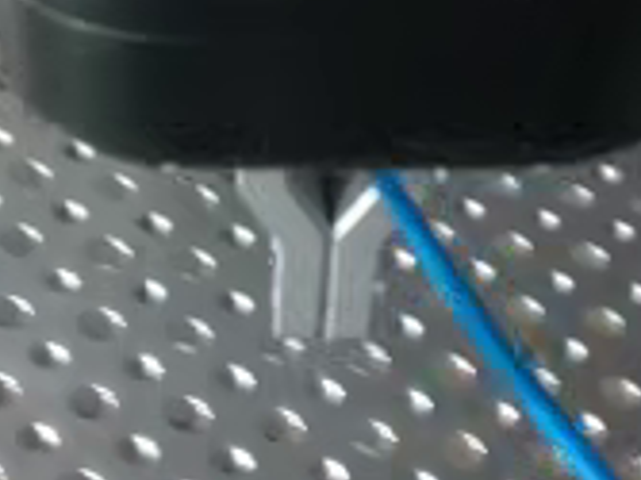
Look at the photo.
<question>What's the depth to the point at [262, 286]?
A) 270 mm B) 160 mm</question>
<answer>A)</answer>
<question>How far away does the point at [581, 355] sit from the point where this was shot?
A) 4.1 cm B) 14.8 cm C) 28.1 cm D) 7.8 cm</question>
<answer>C)</answer>
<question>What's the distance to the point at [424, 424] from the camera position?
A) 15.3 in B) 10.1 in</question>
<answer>B)</answer>
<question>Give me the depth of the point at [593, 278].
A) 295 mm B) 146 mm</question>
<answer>A)</answer>
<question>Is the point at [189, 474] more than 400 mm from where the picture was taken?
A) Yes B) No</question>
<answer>B)</answer>
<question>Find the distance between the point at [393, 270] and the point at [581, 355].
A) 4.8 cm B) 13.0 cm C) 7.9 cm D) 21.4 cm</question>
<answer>A)</answer>
